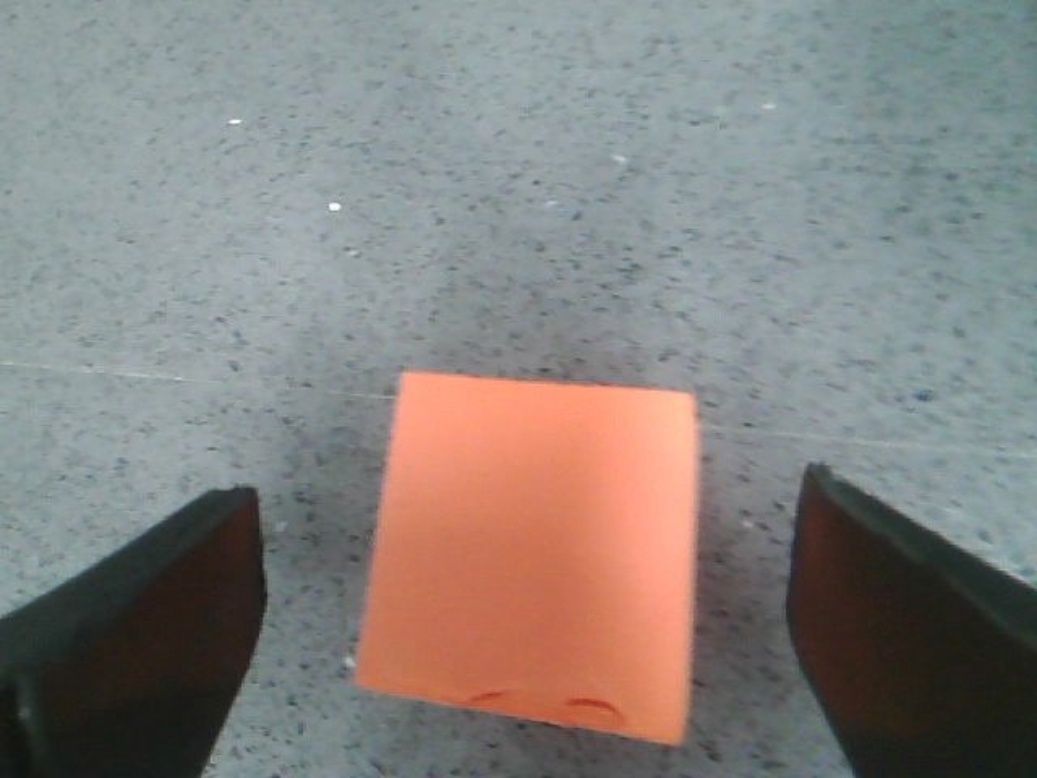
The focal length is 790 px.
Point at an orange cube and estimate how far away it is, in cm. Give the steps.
Location: (530, 587)
Edges: (518, 715), (568, 384)
Size in pixels = sqrt((568 - 518)^2 + (715 - 384)^2) = 335 px
Actual size ≈ 6.0 cm
Depth = focal length * actual size / size in pixels = 790 * 6.0 / 335 = 14.1 cm
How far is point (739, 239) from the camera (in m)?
0.220
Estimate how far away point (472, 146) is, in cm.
25.0
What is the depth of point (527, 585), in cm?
14.4
